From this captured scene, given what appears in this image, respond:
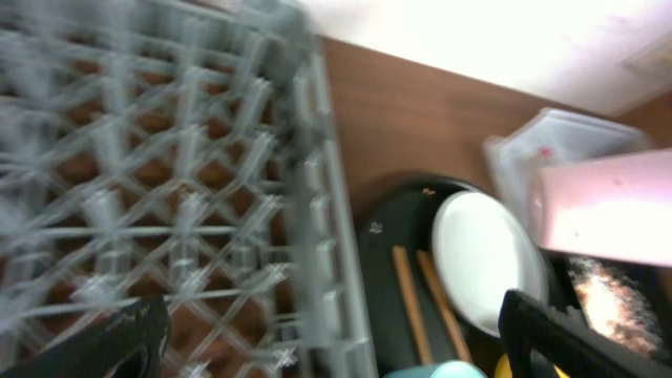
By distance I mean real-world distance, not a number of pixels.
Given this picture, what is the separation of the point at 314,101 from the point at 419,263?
227 mm

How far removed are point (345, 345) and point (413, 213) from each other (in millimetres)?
227

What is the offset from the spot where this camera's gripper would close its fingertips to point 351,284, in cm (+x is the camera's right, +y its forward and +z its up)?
(1.1, 15.2, -3.4)

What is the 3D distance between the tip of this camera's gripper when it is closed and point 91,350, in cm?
5.5

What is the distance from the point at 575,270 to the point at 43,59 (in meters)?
0.72

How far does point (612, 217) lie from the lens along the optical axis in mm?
201

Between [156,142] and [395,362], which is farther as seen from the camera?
[395,362]

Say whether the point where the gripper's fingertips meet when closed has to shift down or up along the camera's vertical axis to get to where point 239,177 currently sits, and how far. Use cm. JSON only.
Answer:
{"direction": "up", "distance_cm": 4.5}

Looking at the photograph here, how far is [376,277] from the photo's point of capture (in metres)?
0.37

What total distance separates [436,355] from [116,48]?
1.485 ft

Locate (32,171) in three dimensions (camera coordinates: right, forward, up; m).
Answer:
(-0.232, 0.257, 0.014)

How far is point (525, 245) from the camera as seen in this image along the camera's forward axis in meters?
0.49

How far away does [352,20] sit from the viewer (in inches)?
19.00

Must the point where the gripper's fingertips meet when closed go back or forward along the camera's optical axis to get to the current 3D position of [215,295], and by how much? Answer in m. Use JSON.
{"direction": "forward", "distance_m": 0.183}

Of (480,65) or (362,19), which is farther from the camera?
(480,65)

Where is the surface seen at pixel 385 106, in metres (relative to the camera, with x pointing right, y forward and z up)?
(0.072, 0.498, 0.122)

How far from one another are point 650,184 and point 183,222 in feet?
1.07

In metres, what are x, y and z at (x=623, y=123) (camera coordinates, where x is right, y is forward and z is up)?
(0.734, 0.865, 0.171)

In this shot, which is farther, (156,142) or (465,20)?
(465,20)

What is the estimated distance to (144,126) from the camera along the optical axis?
310mm

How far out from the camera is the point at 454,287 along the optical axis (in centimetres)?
41.2

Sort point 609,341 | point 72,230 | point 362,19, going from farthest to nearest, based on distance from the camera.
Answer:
point 362,19 → point 72,230 → point 609,341

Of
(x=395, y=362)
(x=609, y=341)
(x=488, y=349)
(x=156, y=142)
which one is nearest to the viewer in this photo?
(x=609, y=341)

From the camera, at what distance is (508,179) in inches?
21.85

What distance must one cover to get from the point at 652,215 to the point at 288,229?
26.7 centimetres

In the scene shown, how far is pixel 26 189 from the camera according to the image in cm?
25.2

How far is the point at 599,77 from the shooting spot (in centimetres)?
70.2
